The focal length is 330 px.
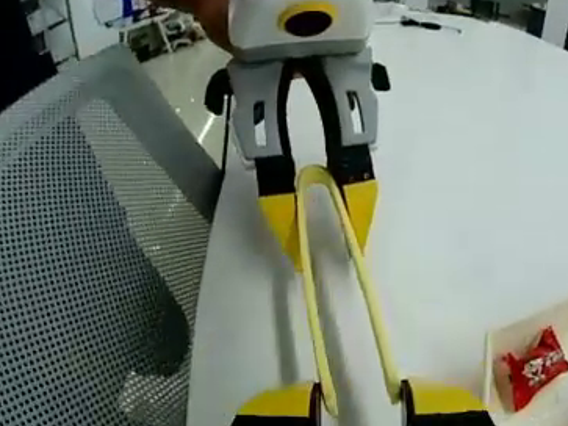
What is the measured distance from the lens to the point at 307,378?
15.1cm

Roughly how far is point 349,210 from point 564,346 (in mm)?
150

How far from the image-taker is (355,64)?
18.0 centimetres

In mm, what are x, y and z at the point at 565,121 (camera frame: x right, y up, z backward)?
(404, 151, -345)

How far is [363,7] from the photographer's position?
13.4 centimetres

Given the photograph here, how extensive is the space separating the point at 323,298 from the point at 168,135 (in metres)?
0.204

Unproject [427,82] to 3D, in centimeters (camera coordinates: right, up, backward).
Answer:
(21.6, 21.3, -45.8)

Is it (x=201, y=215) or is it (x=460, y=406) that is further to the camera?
(x=201, y=215)

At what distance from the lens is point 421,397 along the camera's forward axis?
0.264 feet

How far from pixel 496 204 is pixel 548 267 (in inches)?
2.85

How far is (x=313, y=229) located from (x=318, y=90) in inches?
3.77

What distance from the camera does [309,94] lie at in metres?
0.440

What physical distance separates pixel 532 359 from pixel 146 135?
0.308 meters

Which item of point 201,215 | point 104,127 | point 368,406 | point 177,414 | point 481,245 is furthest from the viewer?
point 201,215

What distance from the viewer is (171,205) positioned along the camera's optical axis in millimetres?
255

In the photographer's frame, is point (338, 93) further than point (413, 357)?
Yes

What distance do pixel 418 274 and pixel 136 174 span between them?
0.213 meters

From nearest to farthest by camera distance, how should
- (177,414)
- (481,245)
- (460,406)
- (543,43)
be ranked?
(460,406)
(177,414)
(481,245)
(543,43)

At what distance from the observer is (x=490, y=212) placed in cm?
22.1

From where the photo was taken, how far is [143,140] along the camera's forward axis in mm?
255

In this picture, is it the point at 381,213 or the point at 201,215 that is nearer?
the point at 381,213

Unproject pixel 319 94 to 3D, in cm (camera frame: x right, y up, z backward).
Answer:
(2.0, 7.4, -19.6)

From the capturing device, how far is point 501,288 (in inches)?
6.60
